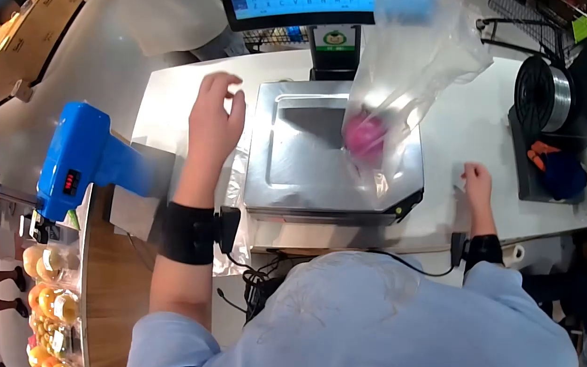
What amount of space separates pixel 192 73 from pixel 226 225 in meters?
0.701

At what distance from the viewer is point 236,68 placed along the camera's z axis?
874 mm

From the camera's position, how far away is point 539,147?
54.9 centimetres

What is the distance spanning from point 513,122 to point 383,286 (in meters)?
0.697

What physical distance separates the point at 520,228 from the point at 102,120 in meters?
1.060

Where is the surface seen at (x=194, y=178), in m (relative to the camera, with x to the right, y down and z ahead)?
(-0.130, -0.006, 0.366)

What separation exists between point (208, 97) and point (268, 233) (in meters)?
0.409

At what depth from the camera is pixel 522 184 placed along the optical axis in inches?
23.21

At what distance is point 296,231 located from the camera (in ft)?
2.229

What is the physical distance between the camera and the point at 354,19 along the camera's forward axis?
50.3cm

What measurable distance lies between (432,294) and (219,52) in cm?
118.0

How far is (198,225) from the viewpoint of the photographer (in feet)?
1.230

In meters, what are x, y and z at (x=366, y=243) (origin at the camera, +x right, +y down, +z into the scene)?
(0.171, 0.141, 0.655)

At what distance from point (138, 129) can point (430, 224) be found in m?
0.933

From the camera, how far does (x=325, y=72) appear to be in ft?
2.435

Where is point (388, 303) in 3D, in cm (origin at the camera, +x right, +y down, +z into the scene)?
(10.2, 13.1, 28.3)

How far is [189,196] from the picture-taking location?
1.206ft

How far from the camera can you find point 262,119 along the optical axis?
63.7cm
